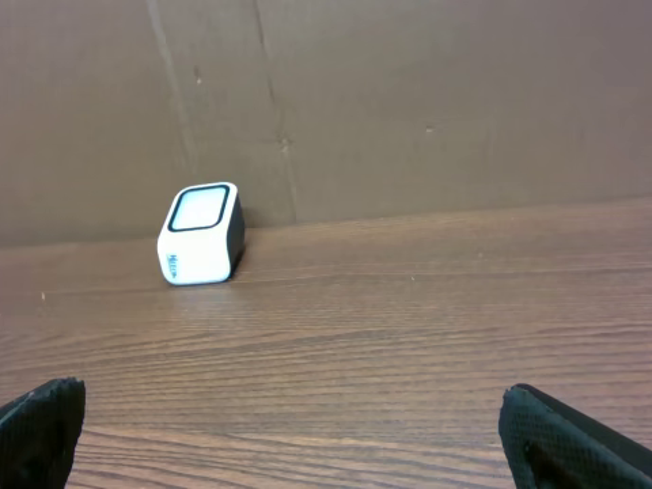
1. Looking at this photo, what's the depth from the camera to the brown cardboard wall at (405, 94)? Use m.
Approx. 0.559 m
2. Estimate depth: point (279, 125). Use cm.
Approx. 60.0 cm
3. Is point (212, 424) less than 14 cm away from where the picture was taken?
No
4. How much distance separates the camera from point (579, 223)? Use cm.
Approx. 53.4 cm
